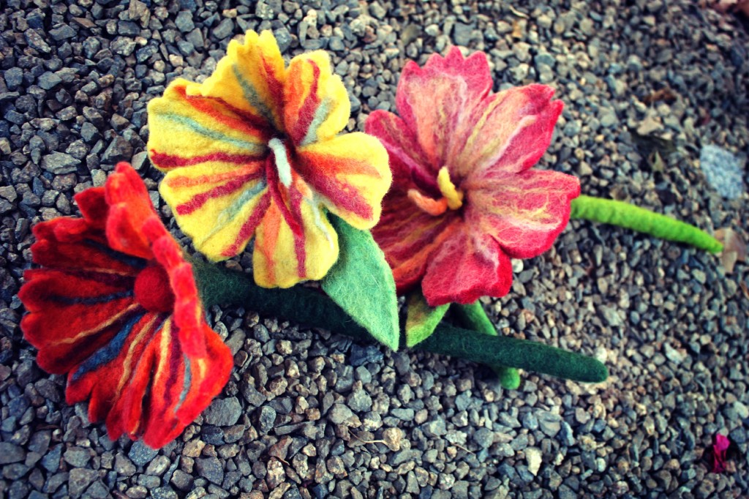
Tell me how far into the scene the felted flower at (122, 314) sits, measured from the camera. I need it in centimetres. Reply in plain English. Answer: Looks like 42.9 centimeters.
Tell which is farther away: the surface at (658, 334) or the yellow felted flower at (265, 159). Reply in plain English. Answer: The surface at (658, 334) is the farther one.
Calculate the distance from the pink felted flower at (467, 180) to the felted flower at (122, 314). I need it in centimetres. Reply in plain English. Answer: Close to 17.6 centimeters.
